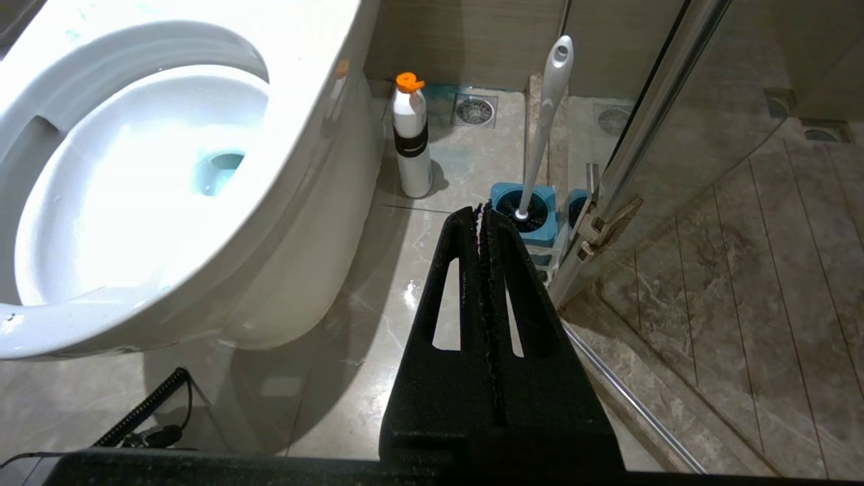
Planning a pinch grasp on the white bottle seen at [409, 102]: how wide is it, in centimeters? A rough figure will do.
approx. 6 centimeters

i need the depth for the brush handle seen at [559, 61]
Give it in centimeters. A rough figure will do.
approx. 44 centimeters

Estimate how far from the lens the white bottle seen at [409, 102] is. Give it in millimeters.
approx. 681 millimeters

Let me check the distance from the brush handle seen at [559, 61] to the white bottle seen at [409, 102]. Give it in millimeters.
approx. 298 millimeters

